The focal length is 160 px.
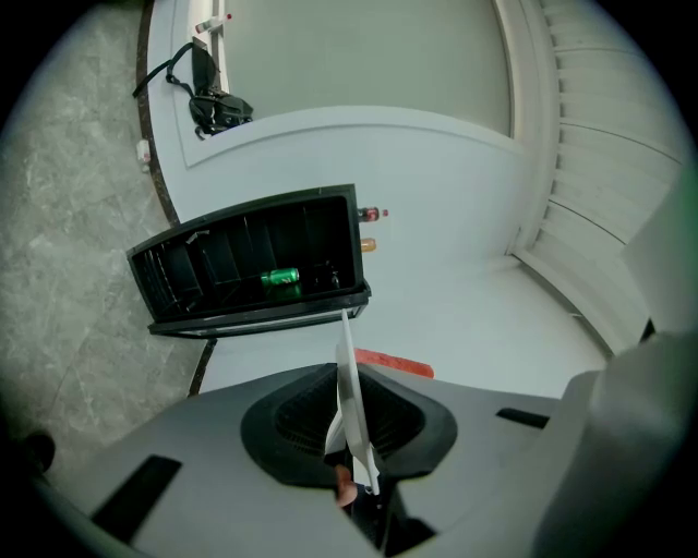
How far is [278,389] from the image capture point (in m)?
0.062

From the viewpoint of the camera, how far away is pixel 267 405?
1.98 inches

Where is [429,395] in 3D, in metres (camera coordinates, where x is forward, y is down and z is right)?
(0.058, 0.051, 0.033)

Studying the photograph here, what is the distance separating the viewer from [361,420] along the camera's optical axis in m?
0.079

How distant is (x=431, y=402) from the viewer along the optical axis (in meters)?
0.052

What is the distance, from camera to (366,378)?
87 mm

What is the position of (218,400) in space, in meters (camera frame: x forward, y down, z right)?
(0.045, 0.049, -0.052)

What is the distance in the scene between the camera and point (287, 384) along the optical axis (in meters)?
0.069

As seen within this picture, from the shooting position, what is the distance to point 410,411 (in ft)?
0.179

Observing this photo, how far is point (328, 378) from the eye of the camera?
0.295 feet

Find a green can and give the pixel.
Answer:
(280,280)
